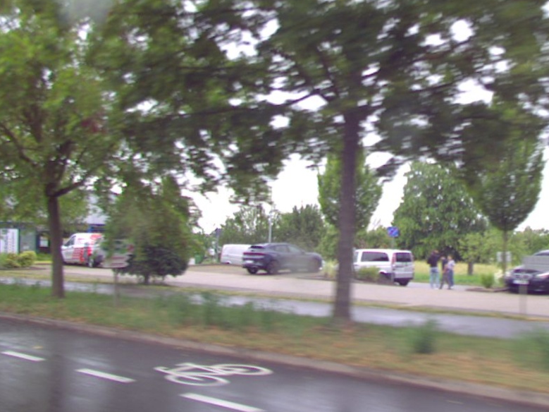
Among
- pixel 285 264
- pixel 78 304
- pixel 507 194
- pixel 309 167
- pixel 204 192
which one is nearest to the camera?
pixel 309 167

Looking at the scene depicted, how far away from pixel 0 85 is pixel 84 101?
1.22 metres

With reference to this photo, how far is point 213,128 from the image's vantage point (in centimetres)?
1024

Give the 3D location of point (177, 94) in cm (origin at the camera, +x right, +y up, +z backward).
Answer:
(-139, 159, -1067)

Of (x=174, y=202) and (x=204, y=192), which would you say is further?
(x=174, y=202)

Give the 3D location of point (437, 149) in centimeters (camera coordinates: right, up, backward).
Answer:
(249, 85, -1050)

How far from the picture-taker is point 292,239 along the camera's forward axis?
2847 inches

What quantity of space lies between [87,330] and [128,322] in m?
0.61

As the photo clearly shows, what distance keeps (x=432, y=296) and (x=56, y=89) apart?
13.7m

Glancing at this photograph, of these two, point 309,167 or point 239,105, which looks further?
point 239,105

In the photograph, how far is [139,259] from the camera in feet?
43.2

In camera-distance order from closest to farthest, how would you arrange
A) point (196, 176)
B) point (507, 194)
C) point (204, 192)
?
point (204, 192) → point (196, 176) → point (507, 194)

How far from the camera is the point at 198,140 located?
423 inches

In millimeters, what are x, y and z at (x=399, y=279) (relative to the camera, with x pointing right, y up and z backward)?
(6485, -3651, -35526)

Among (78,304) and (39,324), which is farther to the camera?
(78,304)

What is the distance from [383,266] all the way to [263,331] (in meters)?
27.1

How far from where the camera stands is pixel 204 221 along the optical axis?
15.3m

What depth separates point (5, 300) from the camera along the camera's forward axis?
15.8 meters

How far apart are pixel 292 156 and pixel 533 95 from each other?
12.2ft

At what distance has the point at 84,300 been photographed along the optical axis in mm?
16406

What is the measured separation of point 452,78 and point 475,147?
3.51ft

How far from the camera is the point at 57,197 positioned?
15.4 m

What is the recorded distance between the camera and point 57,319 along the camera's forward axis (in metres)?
12.4
